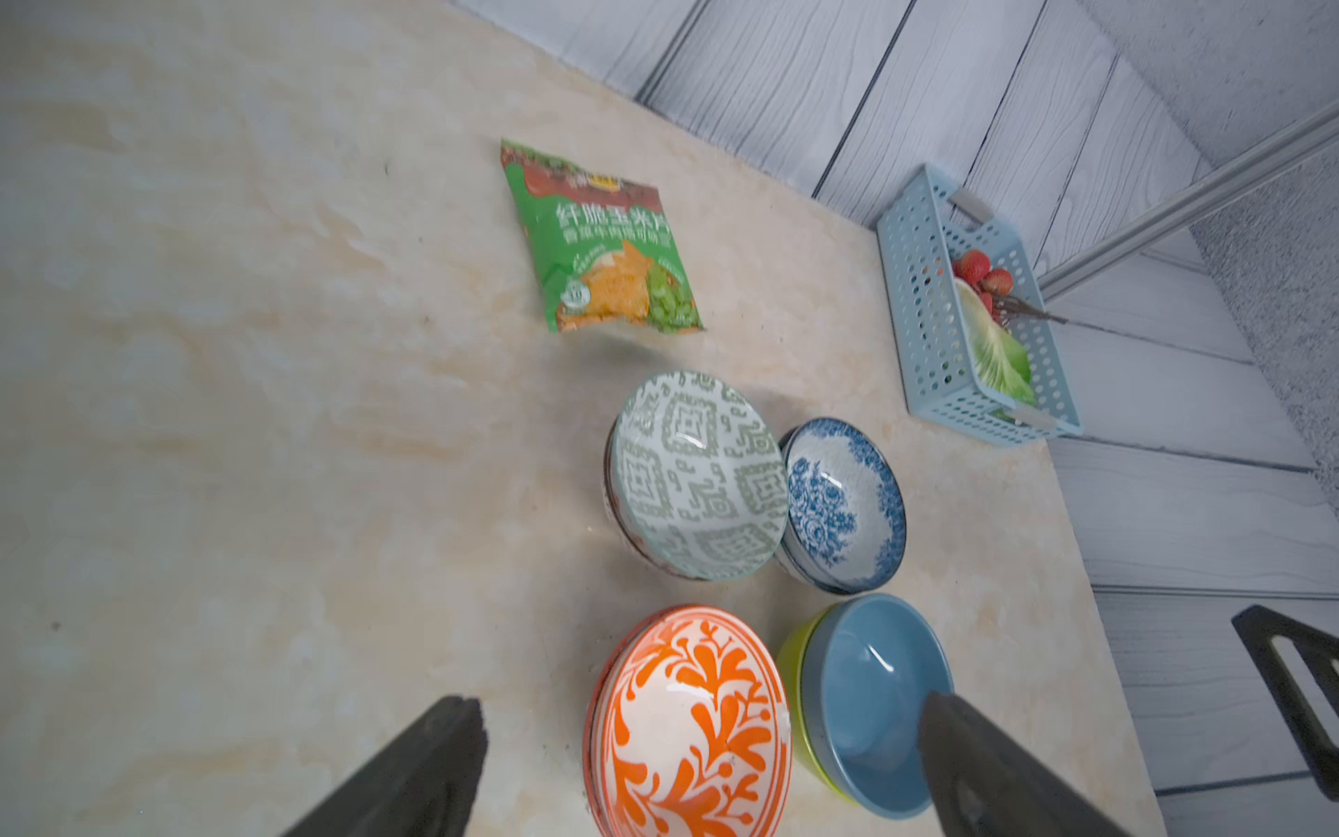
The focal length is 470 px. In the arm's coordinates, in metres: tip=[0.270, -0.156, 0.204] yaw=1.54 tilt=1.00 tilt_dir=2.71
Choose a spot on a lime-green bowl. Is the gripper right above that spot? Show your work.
Lime-green bowl: pixel (793, 674)
Spot straight below the gripper: (492, 673)
Gap right in the image ≈ 0.164 m
Gap up in the image ≈ -0.002 m
Image right, in the arm's axes = (cos(yaw), sin(yaw)) = (cos(1.54), sin(1.54)) = (0.031, 1.000)
Image up, in the arm's axes = (-sin(yaw), cos(yaw)) = (-1.000, 0.031)
Move = gap right × image right + gap up × image up = 0.164 × (0.031, 1.000) + (-0.002) × (-1.000, 0.031) = (0.007, 0.164) m
New position = tip + move = (0.270, -0.156) + (0.007, 0.164) = (0.277, 0.008) m
Length of the move = √(0.007² + 0.164²) = 0.164 m
Lined up (within 0.02 m)? 0.164 ≥ 0.02, so no
